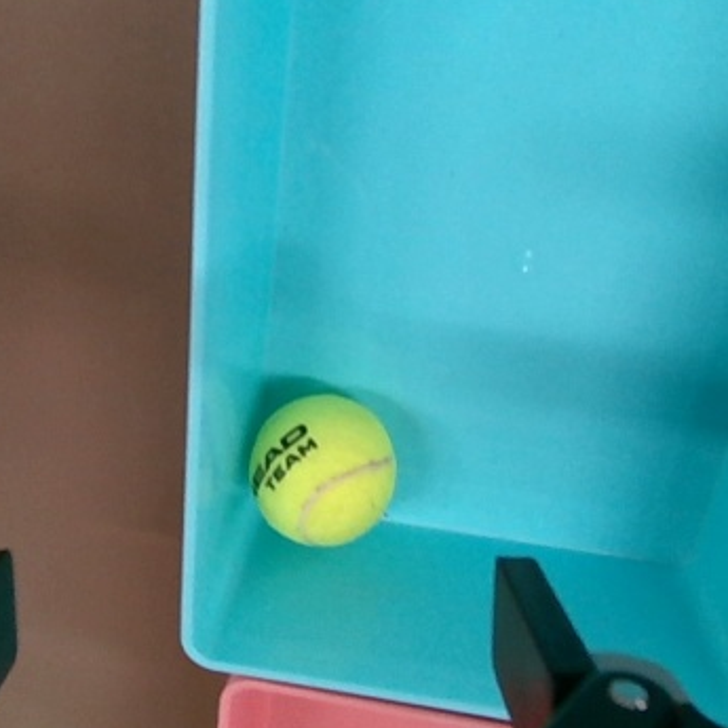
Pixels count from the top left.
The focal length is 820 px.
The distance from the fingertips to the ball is eighteen centimetres.
